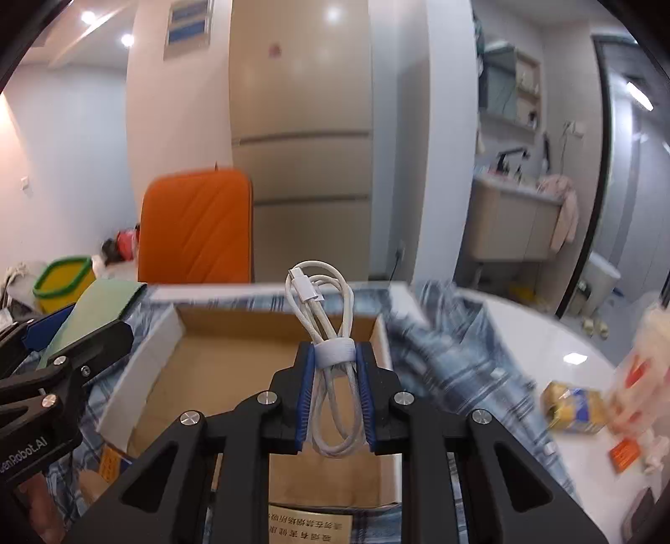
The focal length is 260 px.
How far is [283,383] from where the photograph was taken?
8.8 cm

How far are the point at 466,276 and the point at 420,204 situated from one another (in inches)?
34.83

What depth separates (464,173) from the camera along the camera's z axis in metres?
0.962

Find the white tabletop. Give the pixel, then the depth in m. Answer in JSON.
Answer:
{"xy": [545, 347], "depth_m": 0.256}

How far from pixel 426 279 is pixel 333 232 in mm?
555

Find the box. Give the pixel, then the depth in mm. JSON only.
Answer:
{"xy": [226, 368], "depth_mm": 240}

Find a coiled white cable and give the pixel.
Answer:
(323, 301)

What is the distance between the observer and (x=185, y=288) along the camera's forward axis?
14.85 inches

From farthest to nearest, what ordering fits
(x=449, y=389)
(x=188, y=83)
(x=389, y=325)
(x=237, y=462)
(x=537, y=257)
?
(x=537, y=257) > (x=188, y=83) > (x=389, y=325) > (x=449, y=389) > (x=237, y=462)

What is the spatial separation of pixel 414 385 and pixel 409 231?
3.662 feet

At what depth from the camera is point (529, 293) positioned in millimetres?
1623

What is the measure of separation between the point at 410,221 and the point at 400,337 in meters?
1.066

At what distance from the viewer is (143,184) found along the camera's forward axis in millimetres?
1233

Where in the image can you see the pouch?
(101,310)

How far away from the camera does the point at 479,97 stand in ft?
3.541

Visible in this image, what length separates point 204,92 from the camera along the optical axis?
101.0cm

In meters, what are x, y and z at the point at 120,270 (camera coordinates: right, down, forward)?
(-2.155, -0.112, 1.928)

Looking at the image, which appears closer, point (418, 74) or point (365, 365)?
point (365, 365)

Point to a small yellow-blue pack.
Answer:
(574, 406)

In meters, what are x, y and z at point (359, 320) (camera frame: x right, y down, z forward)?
(0.026, 0.040, 0.260)

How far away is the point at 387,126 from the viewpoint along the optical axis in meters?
1.241

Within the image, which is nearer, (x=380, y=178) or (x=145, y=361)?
(x=145, y=361)
